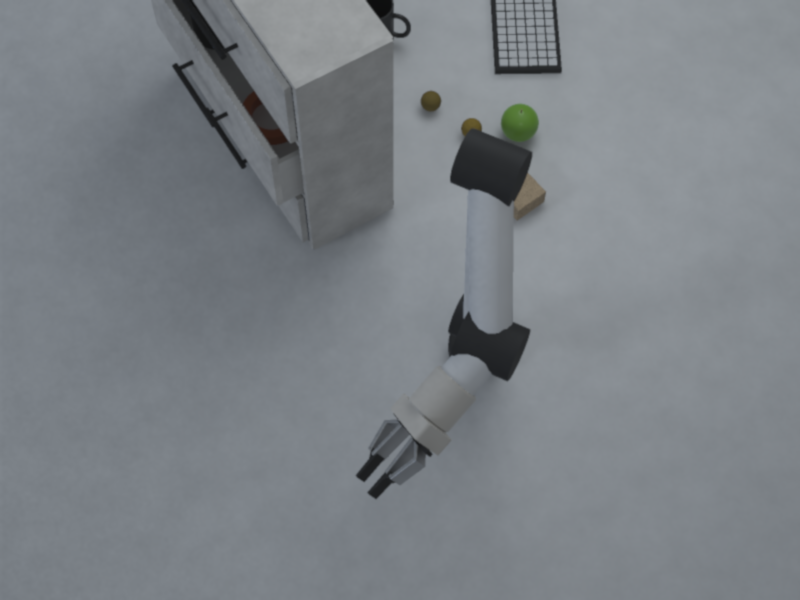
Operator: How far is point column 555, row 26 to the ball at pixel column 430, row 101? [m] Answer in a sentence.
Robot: A straight line from point column 555, row 26 to the ball at pixel column 430, row 101 would be 0.32 m long.
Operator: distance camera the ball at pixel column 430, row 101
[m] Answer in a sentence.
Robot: As far as I can tell, the ball at pixel column 430, row 101 is 2.63 m from the camera.
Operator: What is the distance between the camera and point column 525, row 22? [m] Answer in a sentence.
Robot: The camera sees point column 525, row 22 at a depth of 2.74 m.
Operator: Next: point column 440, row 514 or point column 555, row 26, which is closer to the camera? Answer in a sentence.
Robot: Measured from the camera, the closer of point column 440, row 514 and point column 555, row 26 is point column 440, row 514.
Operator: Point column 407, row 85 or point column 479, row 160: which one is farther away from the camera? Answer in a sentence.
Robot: Measured from the camera, the farther of point column 407, row 85 and point column 479, row 160 is point column 407, row 85.
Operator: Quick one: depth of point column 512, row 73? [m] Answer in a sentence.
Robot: The scene depth at point column 512, row 73 is 2.70 m.
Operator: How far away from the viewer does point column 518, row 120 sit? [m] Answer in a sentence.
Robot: Point column 518, row 120 lies at roughly 2.58 m from the camera.
